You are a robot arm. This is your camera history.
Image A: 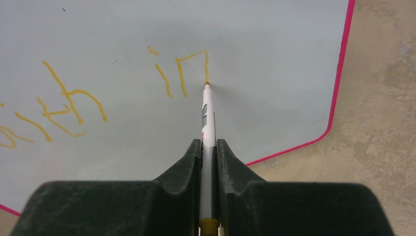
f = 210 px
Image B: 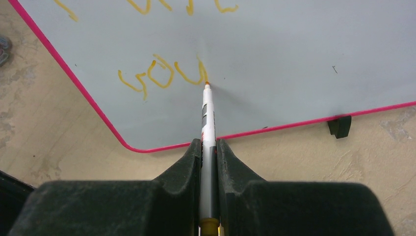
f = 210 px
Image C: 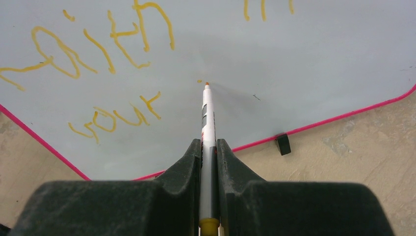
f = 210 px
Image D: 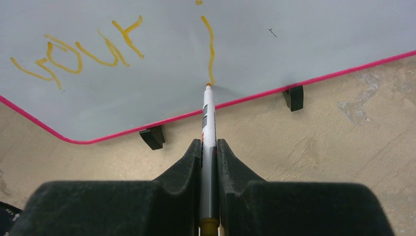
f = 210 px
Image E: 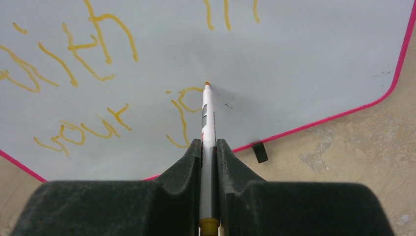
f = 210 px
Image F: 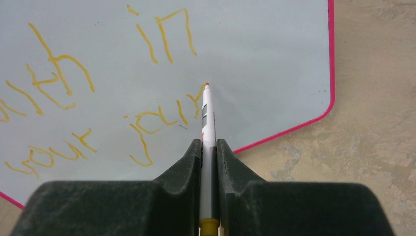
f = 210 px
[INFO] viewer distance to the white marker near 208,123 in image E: 6.0 in.
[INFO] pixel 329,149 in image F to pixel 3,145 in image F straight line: 14.8 in.
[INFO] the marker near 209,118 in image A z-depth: 6.2 in.
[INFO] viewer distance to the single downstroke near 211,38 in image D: 6.5 in.
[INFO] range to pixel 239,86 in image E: 8.3 in.
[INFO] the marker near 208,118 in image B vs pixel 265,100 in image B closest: The marker near 208,118 in image B.
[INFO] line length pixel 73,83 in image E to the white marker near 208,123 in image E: 5.0 in.
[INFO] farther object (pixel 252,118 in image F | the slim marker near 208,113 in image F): Pixel 252,118 in image F.
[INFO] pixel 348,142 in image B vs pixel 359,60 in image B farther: Pixel 348,142 in image B.
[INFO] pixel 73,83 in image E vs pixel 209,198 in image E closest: Pixel 209,198 in image E.
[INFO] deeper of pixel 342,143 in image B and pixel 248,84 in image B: Pixel 342,143 in image B.
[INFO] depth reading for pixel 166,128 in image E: 9.0 in.
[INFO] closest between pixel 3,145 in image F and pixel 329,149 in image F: Pixel 3,145 in image F.
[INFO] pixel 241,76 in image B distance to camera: 7.9 in.
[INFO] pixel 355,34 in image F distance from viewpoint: 12.8 in.
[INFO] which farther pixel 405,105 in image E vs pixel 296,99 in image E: Pixel 405,105 in image E.
